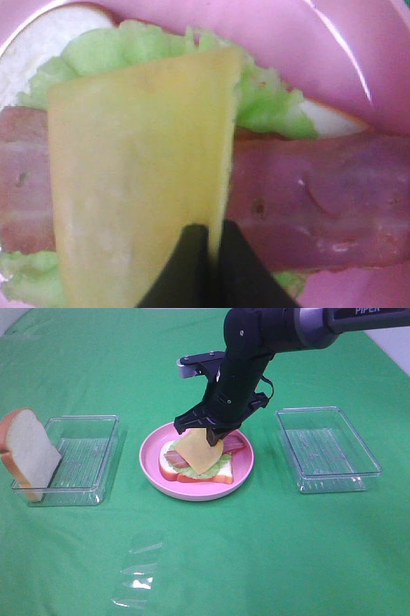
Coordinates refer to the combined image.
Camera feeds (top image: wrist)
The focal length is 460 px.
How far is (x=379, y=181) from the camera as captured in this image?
0.502 ft

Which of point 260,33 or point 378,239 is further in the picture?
point 260,33

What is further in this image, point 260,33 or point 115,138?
point 260,33

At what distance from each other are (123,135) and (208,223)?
0.037 metres

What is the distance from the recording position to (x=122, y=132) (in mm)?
133

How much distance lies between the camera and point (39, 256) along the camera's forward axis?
16.1 cm

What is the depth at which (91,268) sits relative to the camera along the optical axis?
0.451 feet

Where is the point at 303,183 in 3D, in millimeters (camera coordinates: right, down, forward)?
(32, 10, 149)

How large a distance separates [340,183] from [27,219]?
105mm

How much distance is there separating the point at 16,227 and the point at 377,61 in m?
0.136

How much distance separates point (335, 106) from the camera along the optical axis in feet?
0.562

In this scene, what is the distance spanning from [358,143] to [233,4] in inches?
2.76

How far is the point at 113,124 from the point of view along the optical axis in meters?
0.134

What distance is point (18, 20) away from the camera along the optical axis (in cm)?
17.4

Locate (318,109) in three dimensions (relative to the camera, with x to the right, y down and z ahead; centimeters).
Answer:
(3.9, -1.6, 15.8)

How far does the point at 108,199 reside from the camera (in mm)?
135

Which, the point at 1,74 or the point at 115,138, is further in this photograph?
the point at 1,74

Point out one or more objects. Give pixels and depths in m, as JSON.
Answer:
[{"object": "cheese", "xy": [139, 181], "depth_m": 0.131}, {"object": "bacon", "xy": [330, 200], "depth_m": 0.149}]
